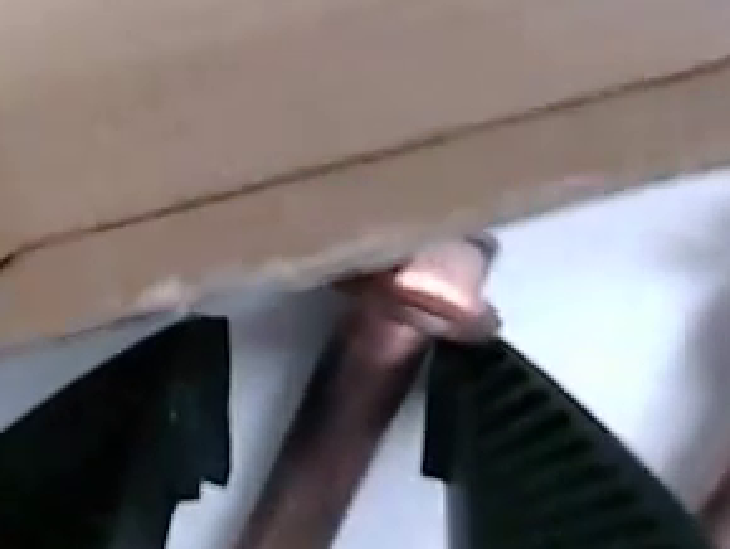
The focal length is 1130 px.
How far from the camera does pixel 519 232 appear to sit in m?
0.125

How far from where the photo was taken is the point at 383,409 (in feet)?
0.398

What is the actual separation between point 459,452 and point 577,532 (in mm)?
16

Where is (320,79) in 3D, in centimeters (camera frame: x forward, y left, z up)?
(11.8, 0.5, 2.0)

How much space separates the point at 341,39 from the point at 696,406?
0.182 ft

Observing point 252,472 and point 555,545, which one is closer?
point 555,545

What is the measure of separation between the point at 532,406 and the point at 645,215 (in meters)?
0.026

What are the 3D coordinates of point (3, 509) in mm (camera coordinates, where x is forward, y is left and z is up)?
(98, 31, -20)

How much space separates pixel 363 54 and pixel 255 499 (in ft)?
0.167

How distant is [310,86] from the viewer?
0.118m

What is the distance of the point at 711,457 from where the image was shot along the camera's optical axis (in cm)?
13.0

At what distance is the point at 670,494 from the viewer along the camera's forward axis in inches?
4.10

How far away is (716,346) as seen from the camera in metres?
0.127

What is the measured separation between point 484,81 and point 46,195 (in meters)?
0.048

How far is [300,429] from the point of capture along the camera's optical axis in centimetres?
12.2

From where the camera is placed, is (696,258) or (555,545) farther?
(696,258)

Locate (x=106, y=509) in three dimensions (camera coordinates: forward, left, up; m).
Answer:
(0.099, 0.022, -0.020)

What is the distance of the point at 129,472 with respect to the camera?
0.340ft

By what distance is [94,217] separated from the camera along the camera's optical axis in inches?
4.68
